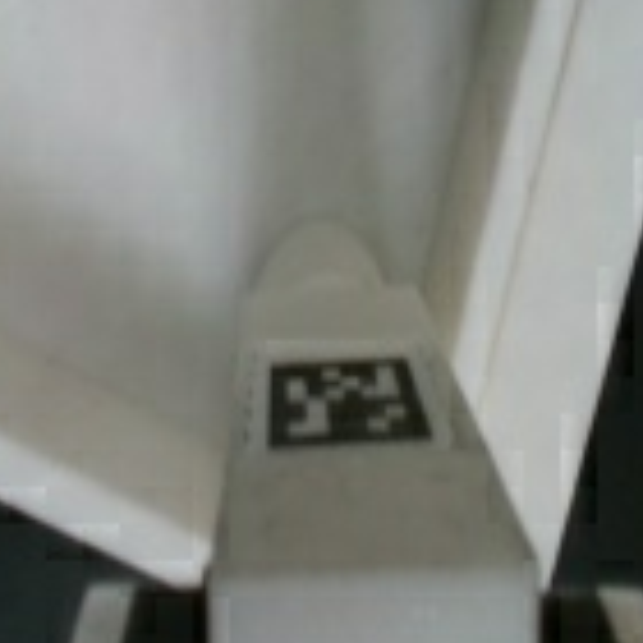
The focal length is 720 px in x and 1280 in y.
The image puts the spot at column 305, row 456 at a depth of 3 in.
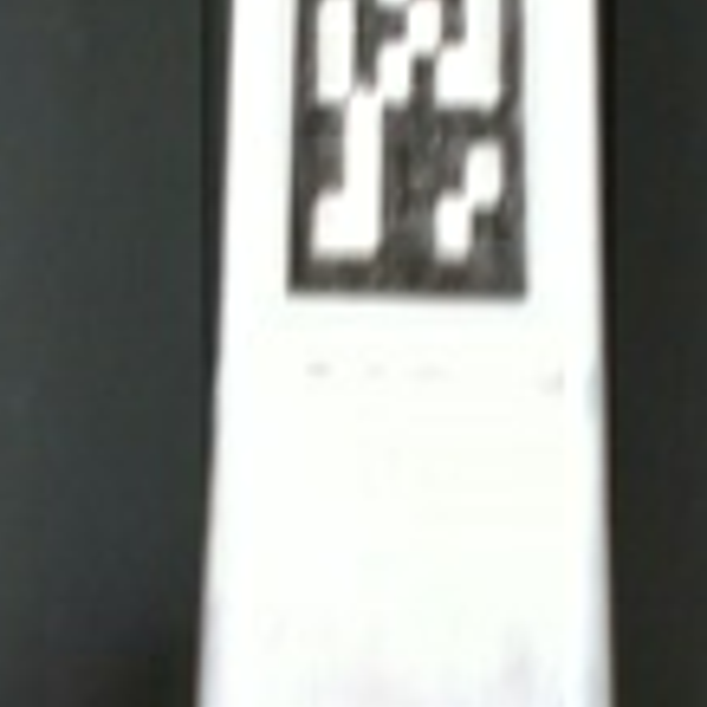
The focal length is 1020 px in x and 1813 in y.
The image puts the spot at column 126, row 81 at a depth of 5 in.
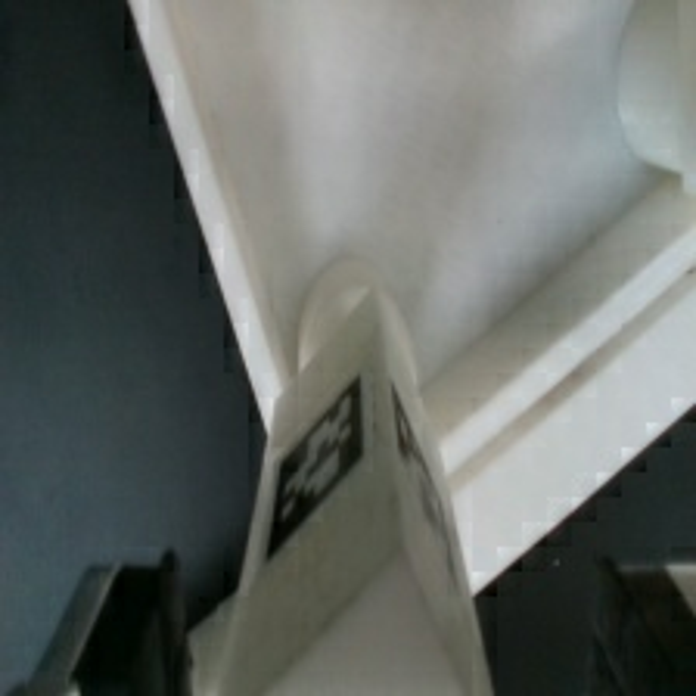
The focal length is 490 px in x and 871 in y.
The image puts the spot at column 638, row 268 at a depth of 6 in.
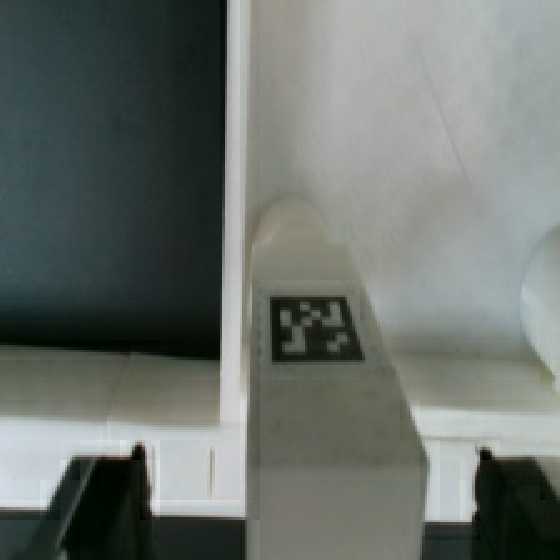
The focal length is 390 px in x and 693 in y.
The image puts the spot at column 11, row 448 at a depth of 5 in.
